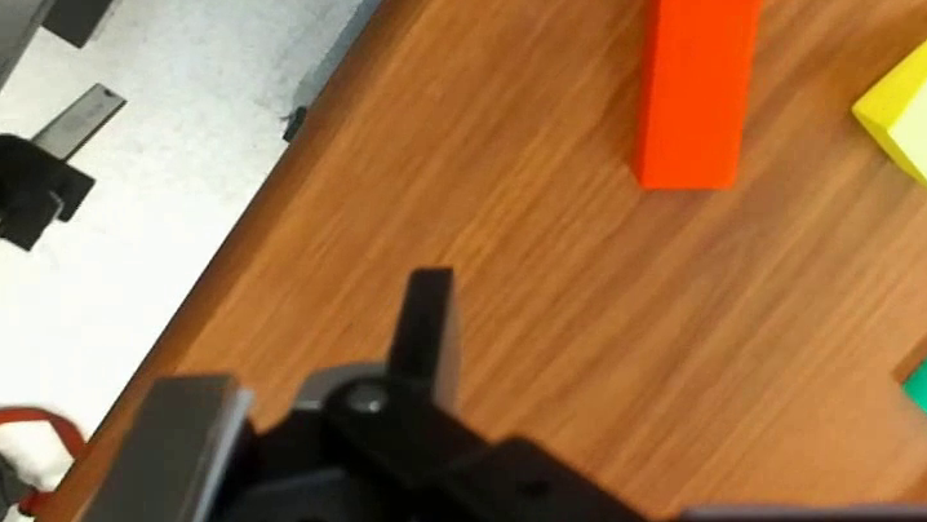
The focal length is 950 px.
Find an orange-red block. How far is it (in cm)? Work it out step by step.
Location: (702, 8)
Opposite edges: (645, 78), (746, 89)
Apparent size = √((746 - 645)² + (89 - 78)²) = 102 px
Physical size ≈ 3.0 cm
Depth = focal length · physical size / apparent size = 950 · 3.0 / 102 = 27.9 cm
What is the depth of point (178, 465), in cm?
9.6
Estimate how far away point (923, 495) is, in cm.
36.2
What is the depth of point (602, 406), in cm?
32.6
